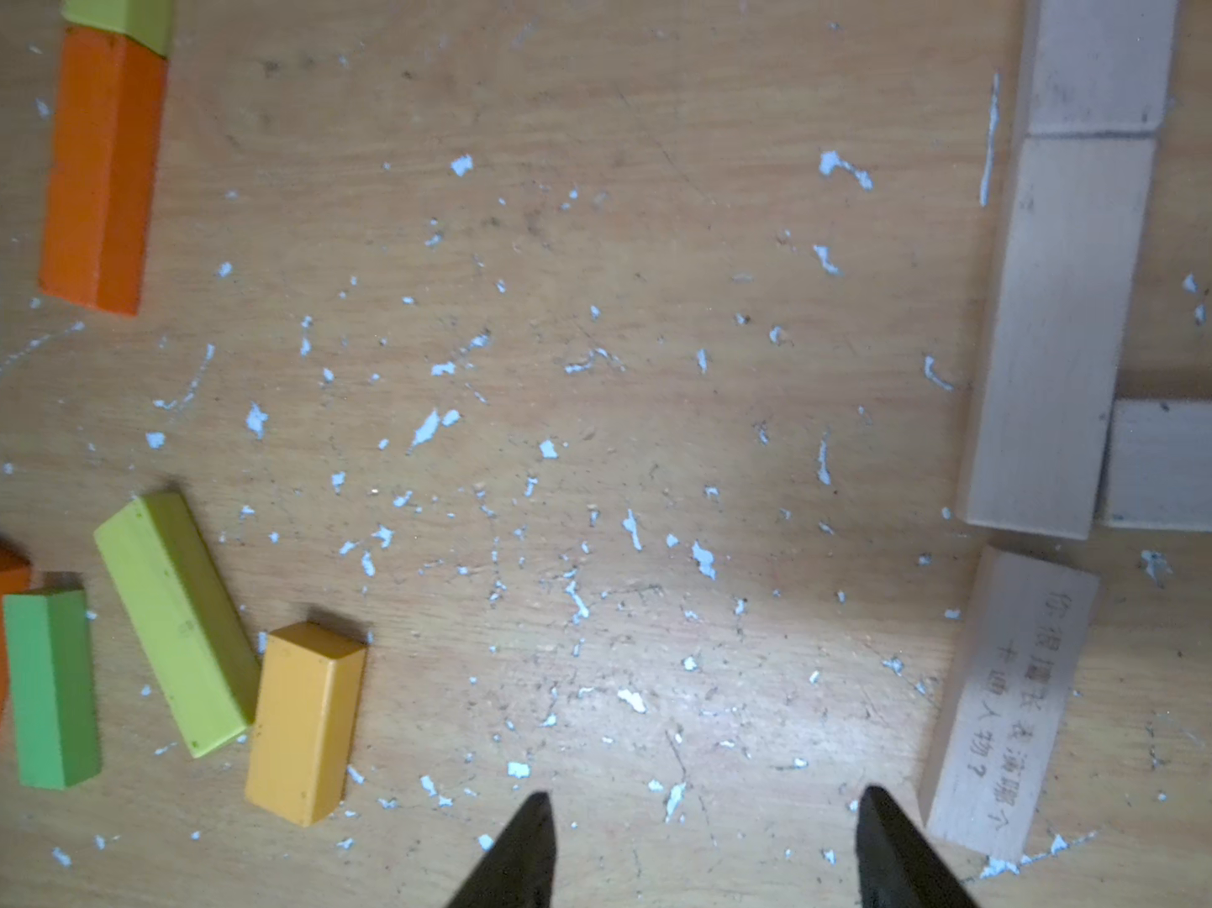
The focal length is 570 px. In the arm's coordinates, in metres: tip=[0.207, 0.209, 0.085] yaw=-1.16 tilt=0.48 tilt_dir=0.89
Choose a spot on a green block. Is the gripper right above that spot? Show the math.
Green block: at (47, 624)
Spot straight below the gripper: (751, 666)
Offset right in the image: about -0.276 m
Offset up in the image: about -0.003 m
Image right, in the arm's axes = (cos(yaw), sin(yaw)) = (cos(-1.16), sin(-1.16)) = (0.399, -0.917)
Image up, in the arm's axes = (-sin(yaw), cos(yaw)) = (0.917, 0.399)
Move = offset right * image right + offset up * image up = -0.276 * (0.399, -0.917) + (-0.003) * (0.917, 0.399) = (-0.113, 0.252) m
Target = tip + move = (0.207, 0.209) + (-0.113, 0.252) = (0.094, 0.461) m
Distance to move = sqrt((-0.113)^2 + 0.252^2) = 0.276 m
Lined up (within 0.02 m)? 0.276 >= 0.02, so no
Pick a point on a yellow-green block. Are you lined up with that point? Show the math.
Yellow-green block: at (154, 551)
Spot straight below the gripper: (751, 666)
Offset right in the image: about -0.216 m
Offset up in the image: about 0.027 m
Image right, in the arm's axes = (cos(yaw), sin(yaw)) = (cos(-1.16), sin(-1.16)) = (0.399, -0.917)
Image up, in the arm's axes = (-sin(yaw), cos(yaw)) = (0.917, 0.399)
Move = offset right * image right + offset up * image up = -0.216 * (0.399, -0.917) + 0.027 * (0.917, 0.399) = (-0.061, 0.209) m
Target = tip + move = (0.207, 0.209) + (-0.061, 0.209) = (0.146, 0.418) m
Distance to move = sqrt((-0.061)^2 + 0.209^2) = 0.218 m
Lined up (within 0.02 m)? 0.218 >= 0.02, so no
